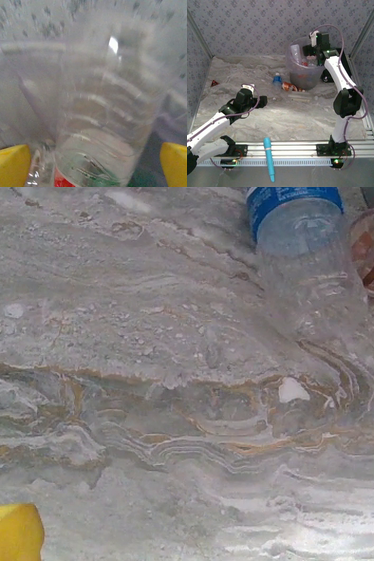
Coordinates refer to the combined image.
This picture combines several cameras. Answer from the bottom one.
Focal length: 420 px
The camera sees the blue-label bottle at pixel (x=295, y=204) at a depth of 25.3 cm.
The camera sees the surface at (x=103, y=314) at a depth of 27.0 cm.
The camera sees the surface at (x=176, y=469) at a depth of 24.1 cm.
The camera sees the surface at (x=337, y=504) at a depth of 24.5 cm.
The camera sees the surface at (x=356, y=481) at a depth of 25.2 cm.
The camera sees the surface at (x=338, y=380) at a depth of 27.6 cm.
